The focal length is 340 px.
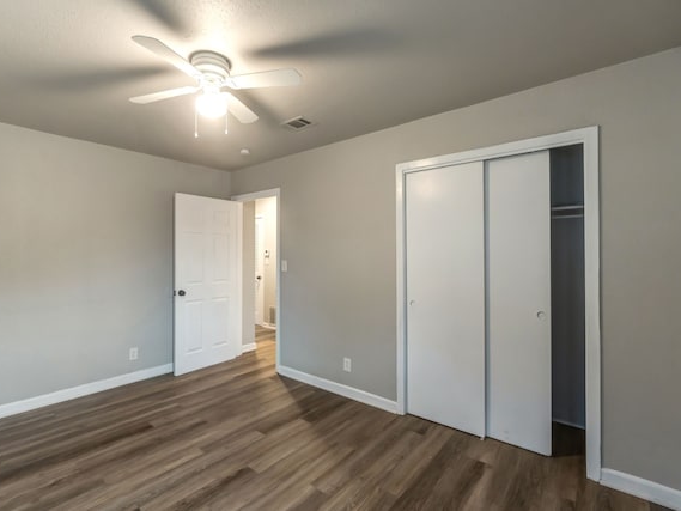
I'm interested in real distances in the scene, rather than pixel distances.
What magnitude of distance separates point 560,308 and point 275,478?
2.55 meters

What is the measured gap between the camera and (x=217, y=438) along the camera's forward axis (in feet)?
8.30

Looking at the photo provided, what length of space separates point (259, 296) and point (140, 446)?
13.5 feet

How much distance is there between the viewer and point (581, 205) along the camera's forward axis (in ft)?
9.00

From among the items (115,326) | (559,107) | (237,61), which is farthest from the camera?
(115,326)

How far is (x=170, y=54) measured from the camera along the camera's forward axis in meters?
1.51

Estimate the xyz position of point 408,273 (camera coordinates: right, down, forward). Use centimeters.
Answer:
(57, 15, 293)

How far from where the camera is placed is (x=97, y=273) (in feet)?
11.0

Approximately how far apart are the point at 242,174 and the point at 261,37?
2802mm

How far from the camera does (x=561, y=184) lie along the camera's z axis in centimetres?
294

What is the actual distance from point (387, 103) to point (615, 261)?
1780mm

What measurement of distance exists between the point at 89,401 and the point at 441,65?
399 cm

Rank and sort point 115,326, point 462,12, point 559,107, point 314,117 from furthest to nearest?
point 115,326 → point 314,117 → point 559,107 → point 462,12

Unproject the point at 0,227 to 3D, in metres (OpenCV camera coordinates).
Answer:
(-2.87, -0.23, 2.79)

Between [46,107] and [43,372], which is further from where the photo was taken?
[43,372]

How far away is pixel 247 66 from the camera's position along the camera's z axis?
198cm

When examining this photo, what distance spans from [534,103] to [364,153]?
1.37 metres

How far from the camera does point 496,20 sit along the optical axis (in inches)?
65.7

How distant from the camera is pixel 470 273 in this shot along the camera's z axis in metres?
2.64

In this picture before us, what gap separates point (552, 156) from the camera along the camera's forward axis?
9.59 ft

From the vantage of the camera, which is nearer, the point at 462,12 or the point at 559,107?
the point at 462,12

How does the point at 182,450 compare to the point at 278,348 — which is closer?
the point at 182,450

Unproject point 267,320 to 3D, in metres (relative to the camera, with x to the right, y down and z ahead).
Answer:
(-1.38, 1.21, 6.38)
